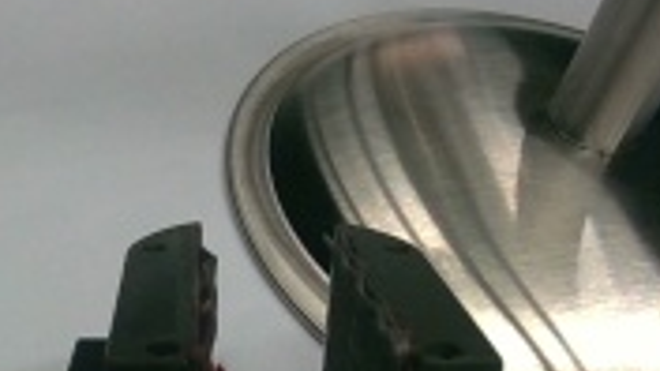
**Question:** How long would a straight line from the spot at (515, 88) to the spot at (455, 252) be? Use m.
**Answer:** 0.065

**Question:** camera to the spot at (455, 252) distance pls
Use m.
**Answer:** 0.172

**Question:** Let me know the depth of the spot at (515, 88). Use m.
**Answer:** 0.221

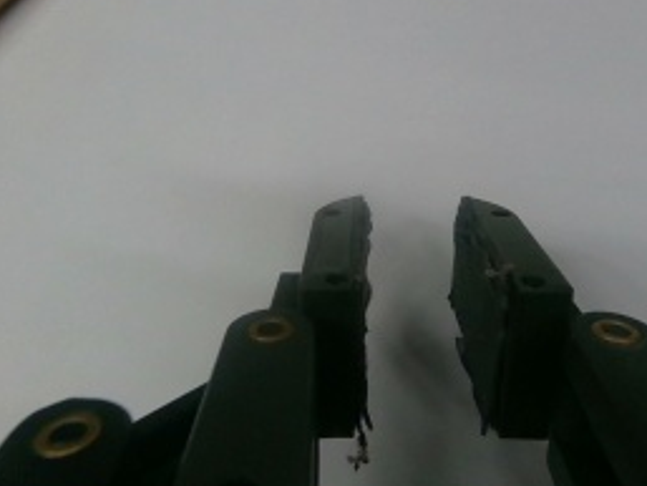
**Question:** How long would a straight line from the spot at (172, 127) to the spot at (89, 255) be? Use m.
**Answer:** 0.044

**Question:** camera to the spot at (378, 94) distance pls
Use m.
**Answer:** 0.160

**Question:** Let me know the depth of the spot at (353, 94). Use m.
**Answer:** 0.161

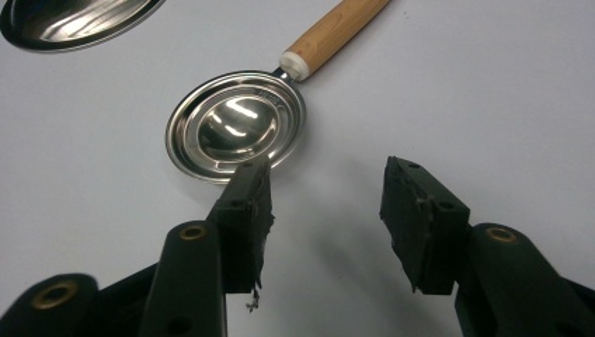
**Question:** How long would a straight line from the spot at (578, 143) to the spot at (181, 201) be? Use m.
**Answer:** 0.197

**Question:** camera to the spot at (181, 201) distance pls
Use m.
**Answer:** 0.154

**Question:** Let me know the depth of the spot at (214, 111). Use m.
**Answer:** 0.166

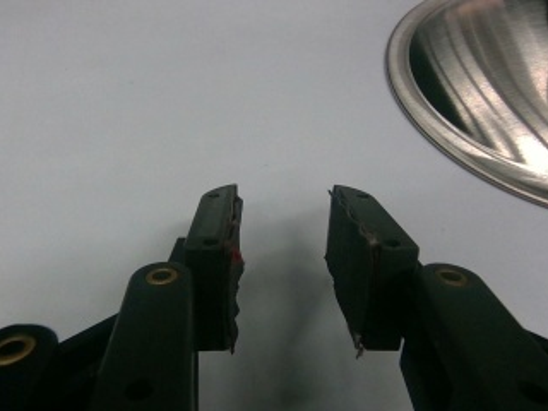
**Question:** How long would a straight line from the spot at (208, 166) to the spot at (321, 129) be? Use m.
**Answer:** 0.048

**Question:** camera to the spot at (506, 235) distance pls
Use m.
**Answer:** 0.123

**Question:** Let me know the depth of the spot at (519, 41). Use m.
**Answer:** 0.172

